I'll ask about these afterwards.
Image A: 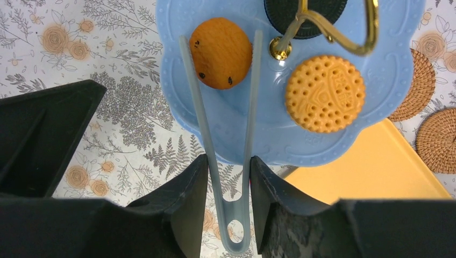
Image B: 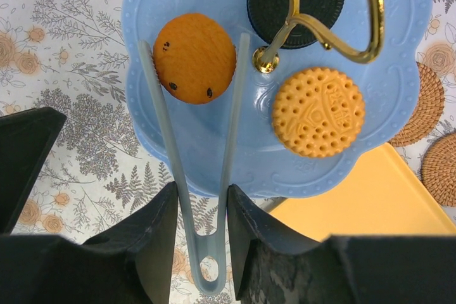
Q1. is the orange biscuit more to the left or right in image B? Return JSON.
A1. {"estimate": "right"}

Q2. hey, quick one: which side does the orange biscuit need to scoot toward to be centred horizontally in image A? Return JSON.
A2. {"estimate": "left"}

